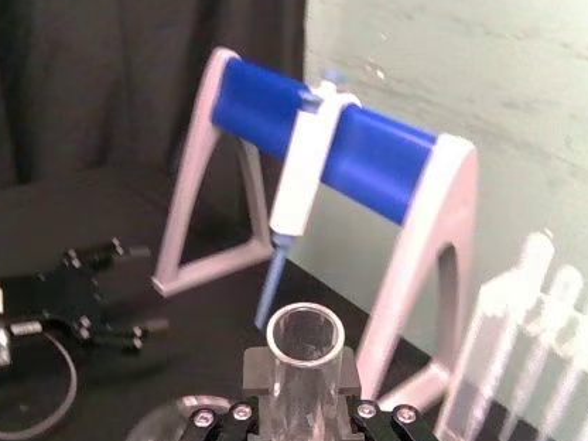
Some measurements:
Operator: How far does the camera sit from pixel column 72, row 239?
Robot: Roughly 71.4cm.
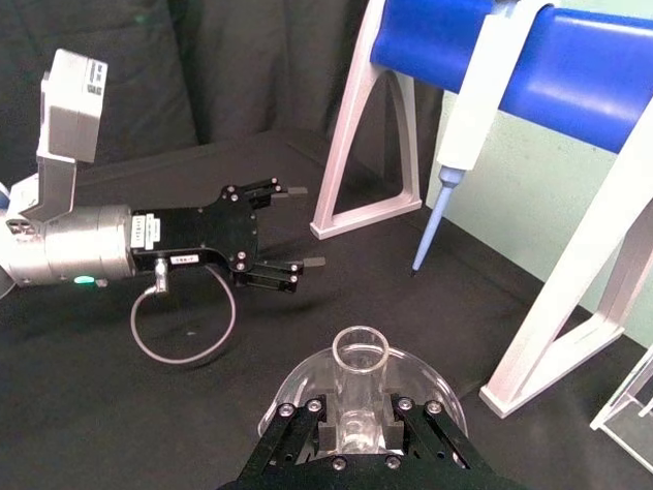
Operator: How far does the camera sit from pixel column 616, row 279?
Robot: Roughly 34.5cm.
